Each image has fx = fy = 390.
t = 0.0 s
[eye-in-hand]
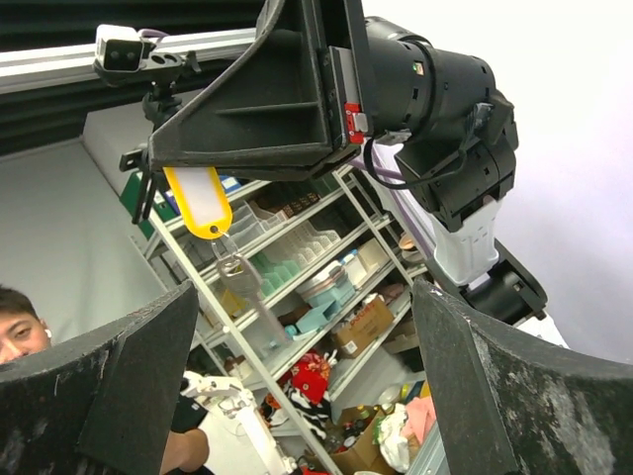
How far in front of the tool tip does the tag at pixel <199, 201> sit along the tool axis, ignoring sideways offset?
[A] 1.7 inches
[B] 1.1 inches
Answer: A
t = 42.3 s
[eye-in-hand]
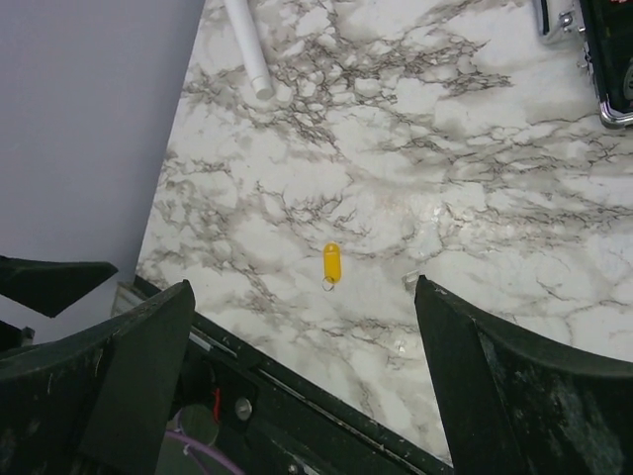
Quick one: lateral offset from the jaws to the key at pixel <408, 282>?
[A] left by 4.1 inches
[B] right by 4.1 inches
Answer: B
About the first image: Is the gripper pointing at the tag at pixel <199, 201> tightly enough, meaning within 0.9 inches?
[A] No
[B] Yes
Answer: A
